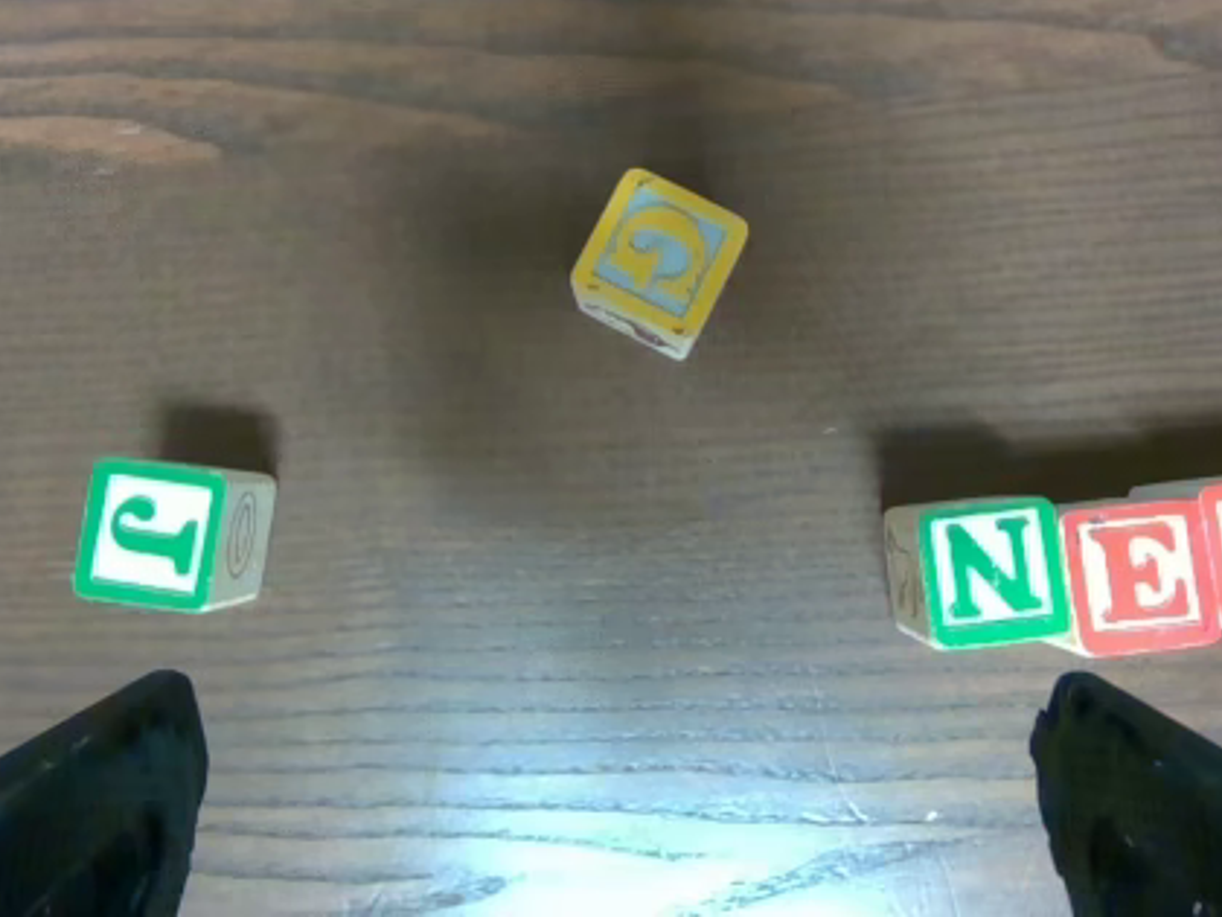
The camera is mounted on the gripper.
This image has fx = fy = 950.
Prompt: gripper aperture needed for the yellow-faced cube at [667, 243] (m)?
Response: 0.030 meters

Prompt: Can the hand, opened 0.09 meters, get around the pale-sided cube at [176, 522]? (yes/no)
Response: yes

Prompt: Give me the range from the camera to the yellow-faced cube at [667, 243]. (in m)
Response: 0.205 meters

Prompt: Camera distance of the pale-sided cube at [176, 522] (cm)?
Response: 20.2 centimeters

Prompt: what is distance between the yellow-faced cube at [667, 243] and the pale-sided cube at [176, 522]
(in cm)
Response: 12.2 centimeters

